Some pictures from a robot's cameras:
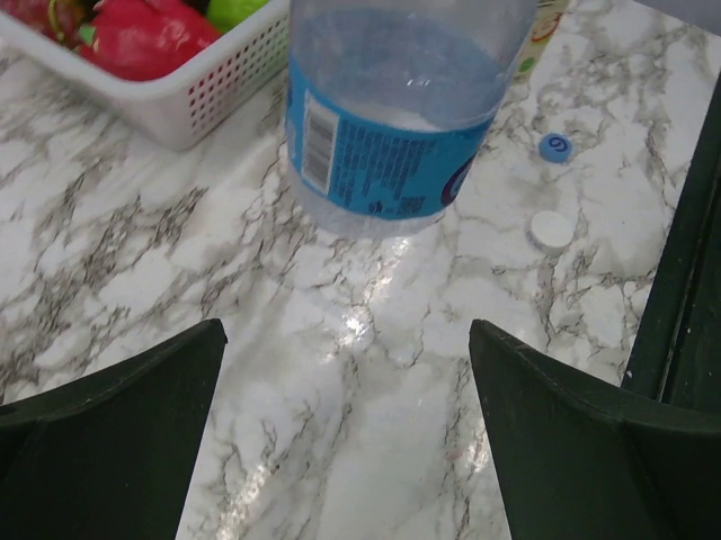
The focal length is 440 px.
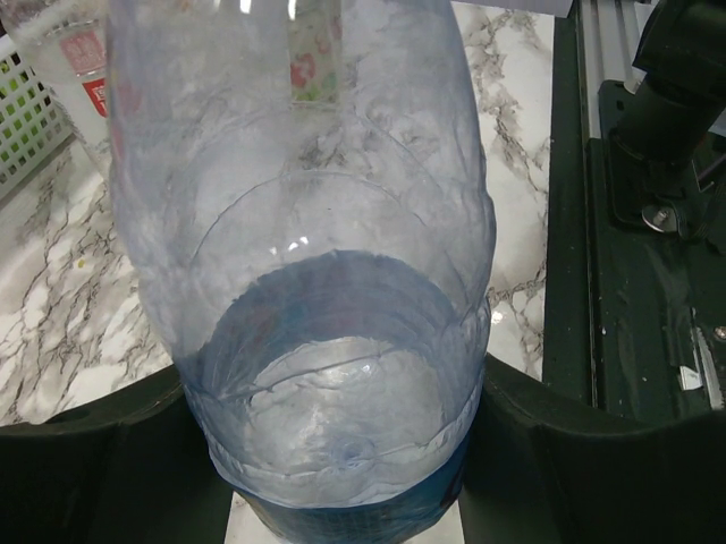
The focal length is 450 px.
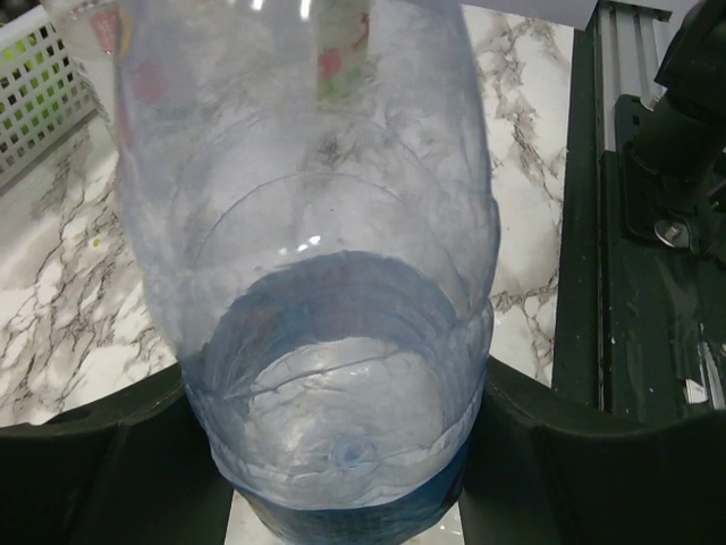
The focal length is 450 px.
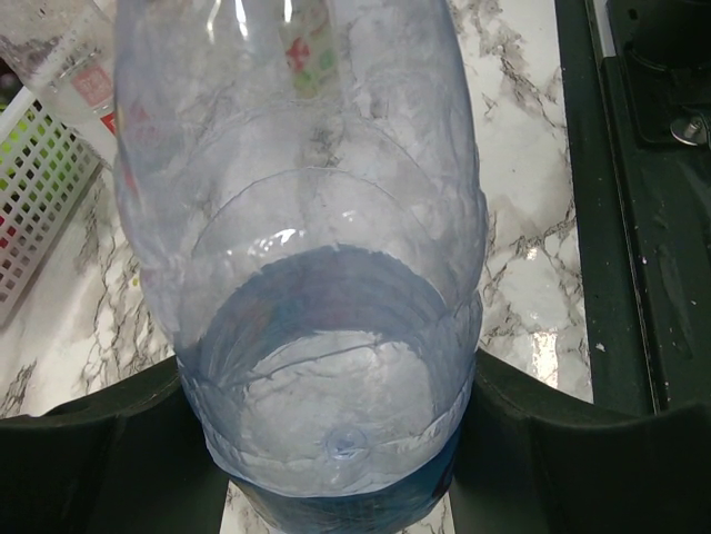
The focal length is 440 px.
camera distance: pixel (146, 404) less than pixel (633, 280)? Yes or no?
Yes

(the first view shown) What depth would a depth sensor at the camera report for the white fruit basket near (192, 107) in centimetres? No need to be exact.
35

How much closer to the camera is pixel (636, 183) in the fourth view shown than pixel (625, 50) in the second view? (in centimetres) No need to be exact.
18

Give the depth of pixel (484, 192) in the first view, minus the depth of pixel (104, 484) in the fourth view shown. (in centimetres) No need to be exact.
35

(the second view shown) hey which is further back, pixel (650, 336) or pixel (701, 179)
pixel (701, 179)

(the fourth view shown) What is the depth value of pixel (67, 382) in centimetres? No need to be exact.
30

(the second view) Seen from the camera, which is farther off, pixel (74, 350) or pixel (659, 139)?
pixel (659, 139)

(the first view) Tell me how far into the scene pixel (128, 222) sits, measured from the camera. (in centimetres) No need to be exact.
36

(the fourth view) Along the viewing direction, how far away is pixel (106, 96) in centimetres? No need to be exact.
27

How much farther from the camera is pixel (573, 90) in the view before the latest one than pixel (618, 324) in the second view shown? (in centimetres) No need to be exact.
17

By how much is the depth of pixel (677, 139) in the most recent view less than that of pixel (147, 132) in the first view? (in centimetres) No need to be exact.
6

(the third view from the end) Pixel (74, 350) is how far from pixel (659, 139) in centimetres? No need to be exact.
45

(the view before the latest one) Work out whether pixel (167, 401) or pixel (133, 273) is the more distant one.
pixel (133, 273)

